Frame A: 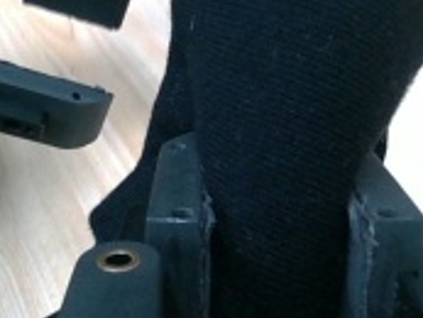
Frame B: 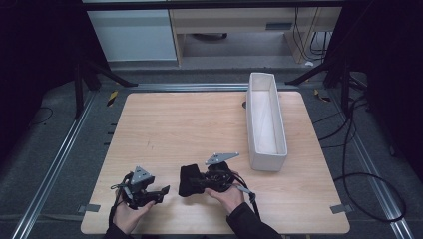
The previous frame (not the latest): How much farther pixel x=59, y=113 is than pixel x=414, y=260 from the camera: 8.6 cm.
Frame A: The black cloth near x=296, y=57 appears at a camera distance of 7.1 cm.
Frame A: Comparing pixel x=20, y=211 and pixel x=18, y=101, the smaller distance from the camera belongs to pixel x=18, y=101.
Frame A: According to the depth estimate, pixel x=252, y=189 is 7.9 cm from the camera.
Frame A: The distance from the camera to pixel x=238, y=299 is 8.4 cm.
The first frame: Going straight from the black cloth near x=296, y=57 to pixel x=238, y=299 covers 3.8 cm.
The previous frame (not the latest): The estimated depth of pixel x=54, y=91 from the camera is 15.6 cm.
